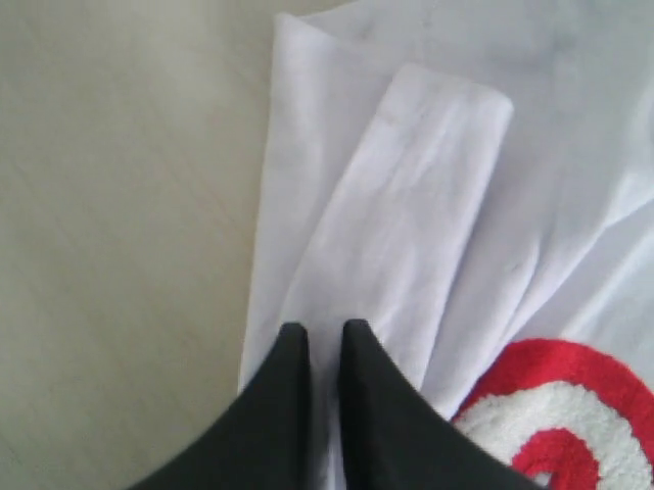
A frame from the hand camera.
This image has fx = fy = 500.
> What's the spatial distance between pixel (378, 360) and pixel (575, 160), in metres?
0.081 m
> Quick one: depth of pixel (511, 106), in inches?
5.5 in
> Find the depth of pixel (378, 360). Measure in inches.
3.8 in
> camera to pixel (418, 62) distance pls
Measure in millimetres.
147 mm
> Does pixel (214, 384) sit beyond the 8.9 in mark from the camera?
No
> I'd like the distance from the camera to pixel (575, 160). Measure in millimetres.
135 mm
